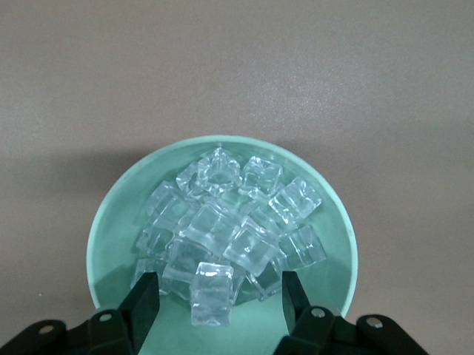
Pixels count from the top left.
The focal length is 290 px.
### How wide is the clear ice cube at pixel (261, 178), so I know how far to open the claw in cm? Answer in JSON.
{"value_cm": 1.9}

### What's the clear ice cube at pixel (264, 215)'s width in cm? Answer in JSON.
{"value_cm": 1.1}

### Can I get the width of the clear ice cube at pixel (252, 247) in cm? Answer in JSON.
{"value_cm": 2.5}

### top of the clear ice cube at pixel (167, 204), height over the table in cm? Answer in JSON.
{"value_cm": 2.8}

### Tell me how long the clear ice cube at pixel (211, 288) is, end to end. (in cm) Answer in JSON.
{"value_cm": 3.6}

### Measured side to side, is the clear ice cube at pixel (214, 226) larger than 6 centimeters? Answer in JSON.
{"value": false}

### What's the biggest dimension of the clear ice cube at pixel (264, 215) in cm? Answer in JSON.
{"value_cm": 2.1}

